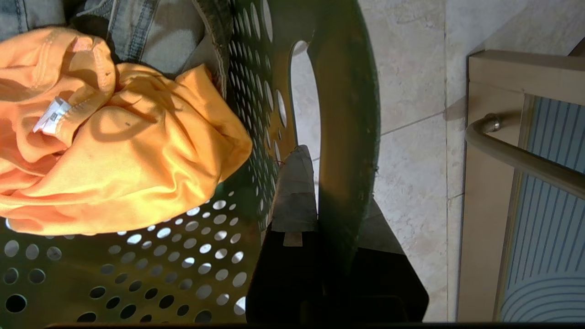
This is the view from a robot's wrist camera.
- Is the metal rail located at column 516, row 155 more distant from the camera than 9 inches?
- Yep
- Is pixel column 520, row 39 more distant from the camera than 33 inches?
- Nope
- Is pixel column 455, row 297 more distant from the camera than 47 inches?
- Nope
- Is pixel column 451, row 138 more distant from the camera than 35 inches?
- Nope
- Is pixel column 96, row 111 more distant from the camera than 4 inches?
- Yep
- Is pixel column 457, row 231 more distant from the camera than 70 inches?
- Nope
